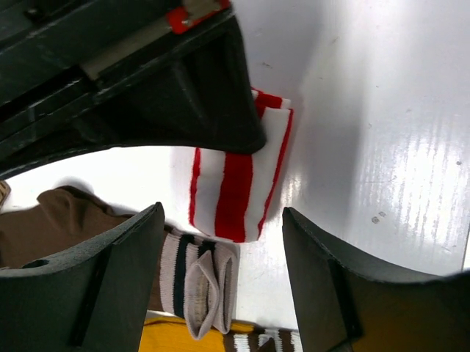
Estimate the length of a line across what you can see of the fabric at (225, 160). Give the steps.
Actual size ≈ 4.9 cm
Opposite edges: (195, 153), (278, 175)
Size in pixels = √((278 - 195)² + (175 - 153)²) = 86 px
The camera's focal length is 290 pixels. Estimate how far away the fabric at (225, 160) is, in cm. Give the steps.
Depth = focal length · actual size / size in pixels = 290 · 4.9 / 86 = 16.5 cm
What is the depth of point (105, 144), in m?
0.109
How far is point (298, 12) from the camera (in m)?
0.164
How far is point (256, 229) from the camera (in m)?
0.166
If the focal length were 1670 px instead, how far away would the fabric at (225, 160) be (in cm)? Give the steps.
Depth = focal length · actual size / size in pixels = 1670 · 4.9 / 86 = 95.2 cm
